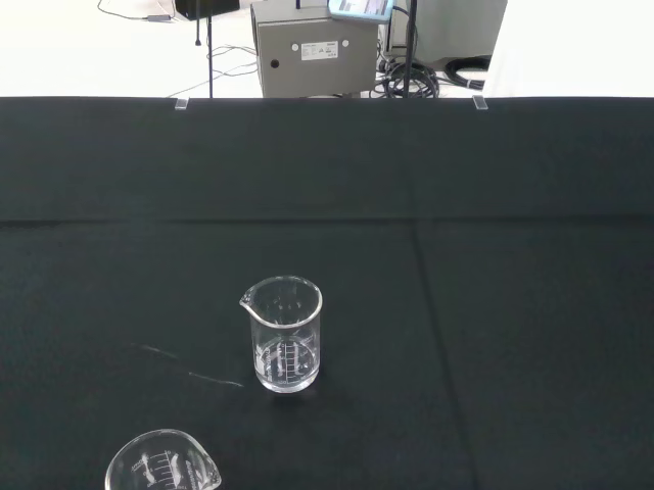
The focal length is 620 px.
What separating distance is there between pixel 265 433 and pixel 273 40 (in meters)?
1.77

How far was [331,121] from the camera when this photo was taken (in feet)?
3.29

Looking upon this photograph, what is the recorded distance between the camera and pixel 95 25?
2.95m

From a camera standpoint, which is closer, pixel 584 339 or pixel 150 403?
pixel 150 403

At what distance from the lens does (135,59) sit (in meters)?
2.68

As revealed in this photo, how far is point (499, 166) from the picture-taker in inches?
35.85

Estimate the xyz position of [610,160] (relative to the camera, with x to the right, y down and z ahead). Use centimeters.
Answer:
(41.3, -12.6, 92.7)

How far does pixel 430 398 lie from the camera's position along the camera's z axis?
23.66 inches

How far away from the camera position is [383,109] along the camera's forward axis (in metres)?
1.04

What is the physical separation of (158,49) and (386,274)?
2370 mm

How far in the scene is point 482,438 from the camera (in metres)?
0.57

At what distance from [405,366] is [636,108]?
701 mm

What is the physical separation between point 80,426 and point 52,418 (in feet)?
0.10

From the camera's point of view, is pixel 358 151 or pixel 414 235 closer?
pixel 414 235

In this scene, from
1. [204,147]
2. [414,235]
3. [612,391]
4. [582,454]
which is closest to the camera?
[582,454]

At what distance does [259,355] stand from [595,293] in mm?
394

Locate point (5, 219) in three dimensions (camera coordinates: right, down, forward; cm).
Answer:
(-41.0, -3.3, 79.8)

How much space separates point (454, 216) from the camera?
0.82 metres

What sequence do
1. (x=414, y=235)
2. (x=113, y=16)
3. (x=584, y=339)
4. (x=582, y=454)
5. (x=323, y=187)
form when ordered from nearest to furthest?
1. (x=582, y=454)
2. (x=584, y=339)
3. (x=414, y=235)
4. (x=323, y=187)
5. (x=113, y=16)

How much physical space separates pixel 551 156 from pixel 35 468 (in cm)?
77.4

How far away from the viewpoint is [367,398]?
599 millimetres

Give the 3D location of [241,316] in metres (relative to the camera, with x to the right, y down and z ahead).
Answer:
(-0.095, 0.077, 0.677)
